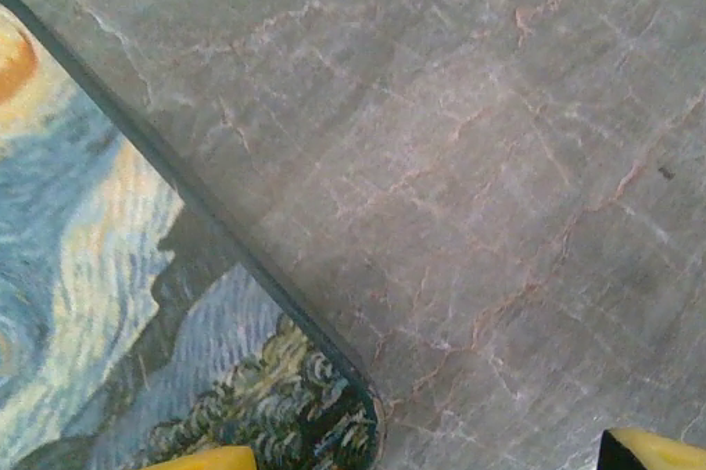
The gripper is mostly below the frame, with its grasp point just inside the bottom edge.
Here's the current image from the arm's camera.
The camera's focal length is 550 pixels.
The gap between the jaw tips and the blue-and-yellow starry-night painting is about 5.8 cm.
